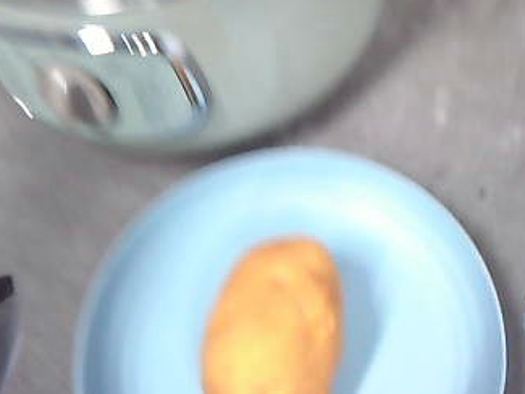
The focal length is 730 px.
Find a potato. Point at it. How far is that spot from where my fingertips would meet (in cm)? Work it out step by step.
Where the fingertips would meet: at (275, 296), depth ≈ 13.4 cm
Potato: at (272, 347), depth ≈ 30.3 cm
Ahead = object depth − fingertip depth = 30.3 − 13.4 = 16.9 cm
Right of the fingertips ≈ -0.2 cm
Down from the fingertips ≈ 5.4 cm
Straight-line distance = √(ahead² + right² + down²) = √(16.9² + (-0.2)² + 5.4²) = 17.7 cm
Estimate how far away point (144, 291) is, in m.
0.380
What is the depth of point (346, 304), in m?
0.365
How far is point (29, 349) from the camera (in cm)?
38.4
